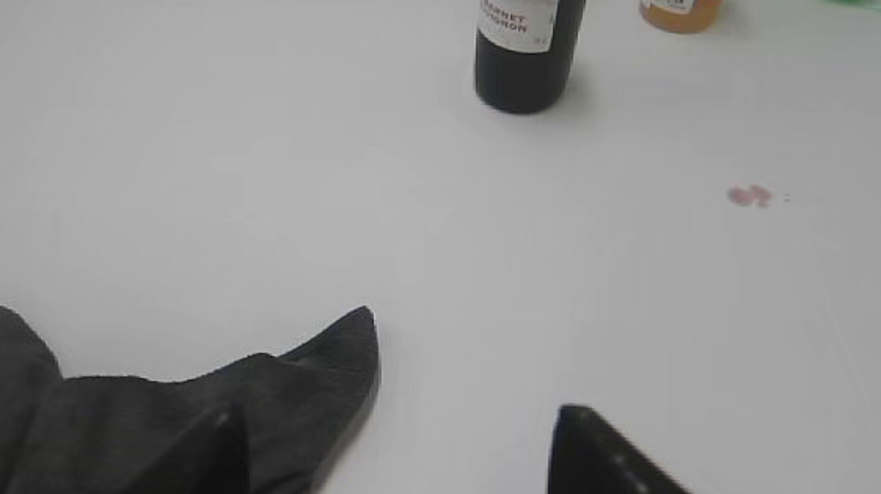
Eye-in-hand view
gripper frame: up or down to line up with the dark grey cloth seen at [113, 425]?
Move the gripper down.
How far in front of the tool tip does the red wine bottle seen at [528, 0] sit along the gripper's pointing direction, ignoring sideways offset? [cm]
Close to 31.1 centimeters.
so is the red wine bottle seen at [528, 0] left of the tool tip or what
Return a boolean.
False
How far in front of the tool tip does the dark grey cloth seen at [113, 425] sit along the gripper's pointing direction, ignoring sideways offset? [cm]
Around 15.8 centimeters to go.
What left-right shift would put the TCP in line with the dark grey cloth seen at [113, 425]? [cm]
10.8 centimeters left.
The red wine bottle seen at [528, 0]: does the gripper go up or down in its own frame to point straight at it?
Move the gripper up.
